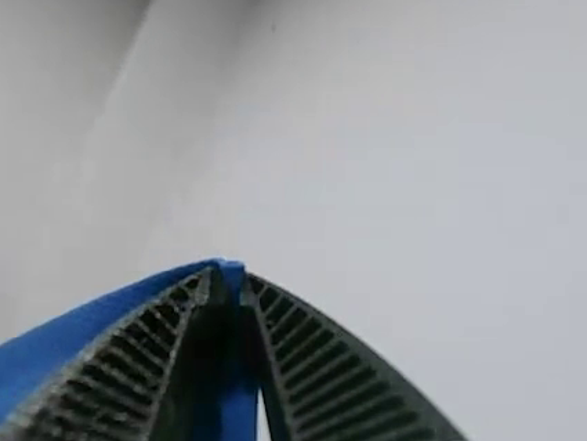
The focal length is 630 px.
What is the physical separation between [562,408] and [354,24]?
2.344ft

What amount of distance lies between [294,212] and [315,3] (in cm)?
47.8

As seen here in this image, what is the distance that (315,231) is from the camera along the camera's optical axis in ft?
2.883

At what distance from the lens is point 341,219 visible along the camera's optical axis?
2.756 feet

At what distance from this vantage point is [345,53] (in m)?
1.009

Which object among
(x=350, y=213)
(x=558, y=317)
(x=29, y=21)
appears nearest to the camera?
(x=558, y=317)

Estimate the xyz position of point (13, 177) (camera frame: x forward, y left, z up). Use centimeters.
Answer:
(153.9, 69.6, 10.6)

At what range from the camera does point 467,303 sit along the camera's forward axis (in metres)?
0.610

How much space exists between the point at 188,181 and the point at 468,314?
90.0 cm

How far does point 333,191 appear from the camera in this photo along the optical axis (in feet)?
2.892

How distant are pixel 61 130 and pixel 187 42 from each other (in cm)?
40.2

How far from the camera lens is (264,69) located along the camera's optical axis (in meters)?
1.275

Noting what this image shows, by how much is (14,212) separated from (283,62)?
0.795 metres

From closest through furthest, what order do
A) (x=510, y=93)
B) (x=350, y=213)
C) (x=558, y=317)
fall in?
(x=558, y=317) → (x=510, y=93) → (x=350, y=213)

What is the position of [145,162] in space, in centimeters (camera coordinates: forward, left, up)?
(149.4, 35.6, 13.9)

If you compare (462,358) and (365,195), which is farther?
(365,195)

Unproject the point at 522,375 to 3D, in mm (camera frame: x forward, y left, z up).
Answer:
(533, -187, -126)

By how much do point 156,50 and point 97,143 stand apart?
27.6 cm

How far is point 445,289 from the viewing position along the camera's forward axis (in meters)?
0.642

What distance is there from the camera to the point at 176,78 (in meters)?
1.532

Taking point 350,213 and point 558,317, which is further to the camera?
point 350,213

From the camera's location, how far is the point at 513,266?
584 mm

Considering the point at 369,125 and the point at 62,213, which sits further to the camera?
the point at 62,213
